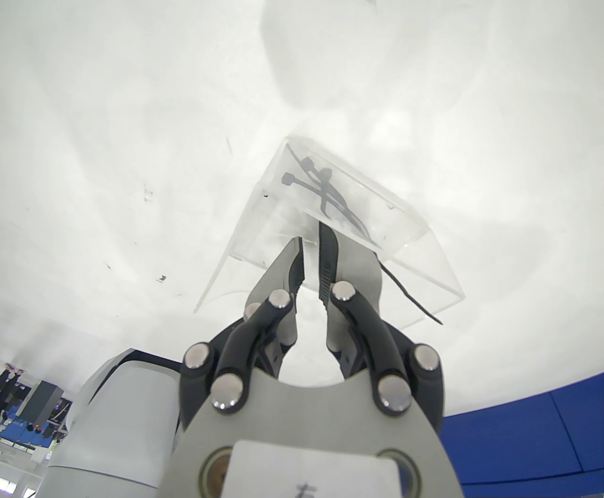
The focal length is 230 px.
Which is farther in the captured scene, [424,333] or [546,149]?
[424,333]

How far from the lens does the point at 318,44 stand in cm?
6.8

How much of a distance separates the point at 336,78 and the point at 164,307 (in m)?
0.218

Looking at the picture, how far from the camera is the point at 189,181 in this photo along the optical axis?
0.108m

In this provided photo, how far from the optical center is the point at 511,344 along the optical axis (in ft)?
0.599

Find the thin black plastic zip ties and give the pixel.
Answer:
(330, 193)

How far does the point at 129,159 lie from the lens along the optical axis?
0.336ft

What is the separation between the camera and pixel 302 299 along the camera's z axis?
165 mm

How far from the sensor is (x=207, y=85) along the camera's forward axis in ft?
0.260

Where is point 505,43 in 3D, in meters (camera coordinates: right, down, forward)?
(0.061, -0.060, 0.062)

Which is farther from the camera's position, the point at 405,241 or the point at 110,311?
the point at 110,311

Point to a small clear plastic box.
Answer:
(426, 264)

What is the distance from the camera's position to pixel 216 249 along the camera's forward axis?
13.8cm

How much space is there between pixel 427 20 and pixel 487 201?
7.6cm

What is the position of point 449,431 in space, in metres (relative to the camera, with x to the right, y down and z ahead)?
(0.274, 0.367, 0.398)

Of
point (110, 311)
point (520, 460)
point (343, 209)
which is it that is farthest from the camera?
point (520, 460)

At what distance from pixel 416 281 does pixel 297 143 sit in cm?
10.9

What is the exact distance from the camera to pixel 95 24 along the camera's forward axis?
0.067m
